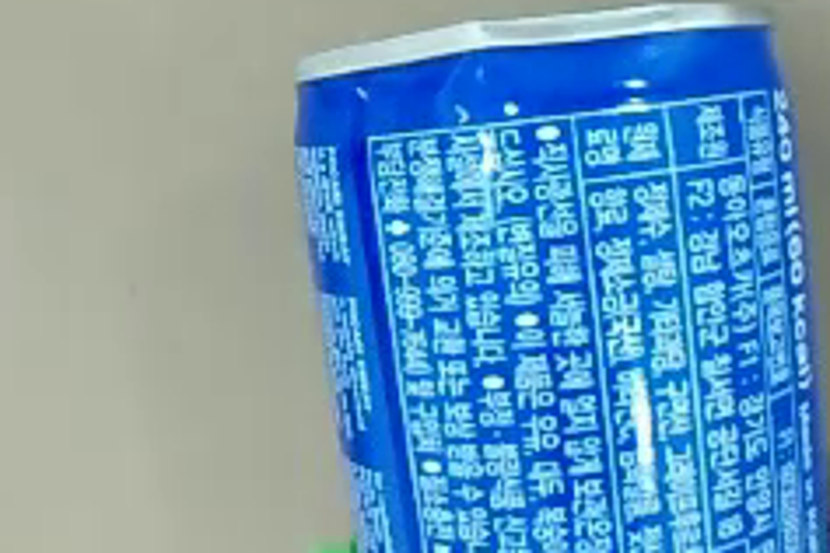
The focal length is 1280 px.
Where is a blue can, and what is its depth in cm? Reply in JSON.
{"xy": [572, 421], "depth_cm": 10.7}
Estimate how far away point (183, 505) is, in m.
0.195
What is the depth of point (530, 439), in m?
0.107
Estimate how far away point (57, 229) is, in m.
0.199
